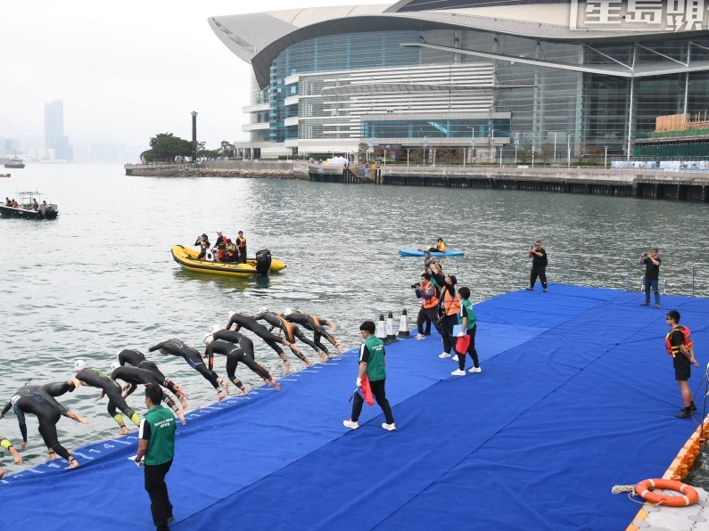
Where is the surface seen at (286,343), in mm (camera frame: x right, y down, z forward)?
(-1515, 1742, 16584)

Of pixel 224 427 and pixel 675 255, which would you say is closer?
pixel 224 427

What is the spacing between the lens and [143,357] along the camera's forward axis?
47.3 feet

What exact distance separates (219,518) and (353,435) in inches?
128

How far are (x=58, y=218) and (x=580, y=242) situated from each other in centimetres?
4583

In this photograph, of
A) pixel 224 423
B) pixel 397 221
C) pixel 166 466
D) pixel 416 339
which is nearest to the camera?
pixel 166 466

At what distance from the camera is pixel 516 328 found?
19.9 m

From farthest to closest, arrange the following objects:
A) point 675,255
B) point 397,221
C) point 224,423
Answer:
point 397,221
point 675,255
point 224,423

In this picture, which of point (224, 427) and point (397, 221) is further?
point (397, 221)

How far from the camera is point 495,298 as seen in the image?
2435 centimetres

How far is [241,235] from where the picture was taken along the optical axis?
33737mm

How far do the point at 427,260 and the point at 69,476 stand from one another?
38.2 feet

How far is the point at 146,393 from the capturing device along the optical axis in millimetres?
8884

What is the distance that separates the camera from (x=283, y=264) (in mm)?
34606

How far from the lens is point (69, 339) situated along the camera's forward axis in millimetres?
21909

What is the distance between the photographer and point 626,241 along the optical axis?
46.7m

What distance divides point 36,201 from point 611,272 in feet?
165

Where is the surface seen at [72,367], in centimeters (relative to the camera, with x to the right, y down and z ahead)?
(-729, 264, 1898)

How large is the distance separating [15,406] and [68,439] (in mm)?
2040

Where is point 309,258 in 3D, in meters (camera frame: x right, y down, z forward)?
(-2.44, -0.36, 39.74)

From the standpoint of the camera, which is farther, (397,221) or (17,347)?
(397,221)

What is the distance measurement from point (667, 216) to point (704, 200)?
1808 cm

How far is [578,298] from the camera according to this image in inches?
966
